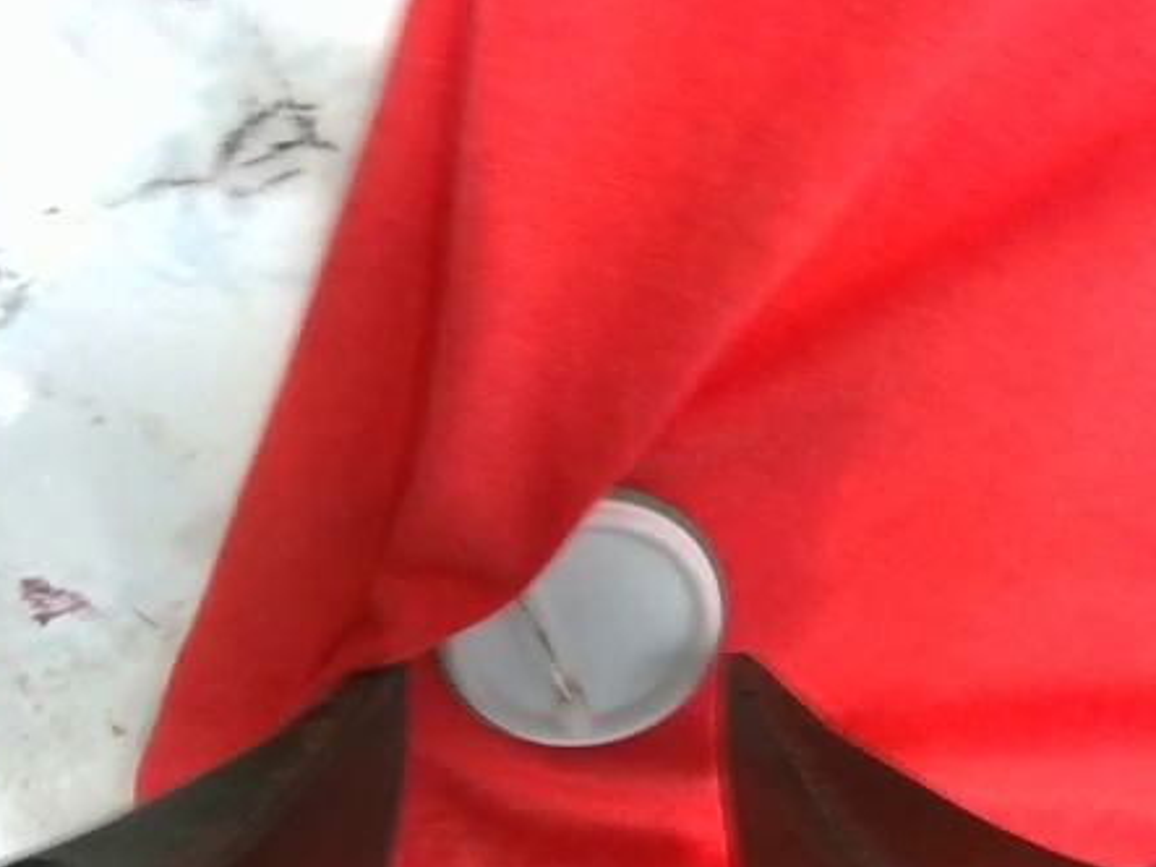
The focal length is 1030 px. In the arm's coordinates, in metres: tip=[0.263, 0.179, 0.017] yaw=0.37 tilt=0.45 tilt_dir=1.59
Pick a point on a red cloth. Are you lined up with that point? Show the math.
Red cloth: pixel (972, 252)
Spot straight below the gripper: (557, 677)
Offset right in the picture ≈ 0.056 m
Offset up in the picture ≈ 0.059 m
Picture right, in the arm's axes = (cos(yaw), sin(yaw)) = (cos(0.37), sin(0.37)) = (0.932, 0.362)
Picture up, in the arm's axes = (-sin(yaw), cos(yaw)) = (-0.362, 0.932)
Move = offset right * picture right + offset up * picture up = 0.056 * (0.932, 0.362) + 0.059 * (-0.362, 0.932) = (0.031, 0.075) m
Target = tip + move = (0.263, 0.179) + (0.031, 0.075) = (0.294, 0.254) m
Distance to move = sqrt(0.031^2 + 0.075^2) = 0.081 m
Lined up (within 0.02 m)? 0.081 >= 0.02, so no
